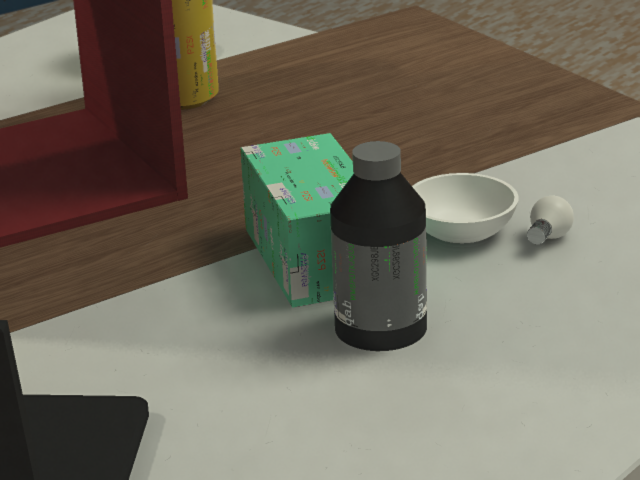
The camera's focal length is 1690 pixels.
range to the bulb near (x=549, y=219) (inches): 46.8
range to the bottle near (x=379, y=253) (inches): 41.4
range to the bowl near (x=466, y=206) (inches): 49.0
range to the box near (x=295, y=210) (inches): 43.9
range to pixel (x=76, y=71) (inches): 60.4
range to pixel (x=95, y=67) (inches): 54.4
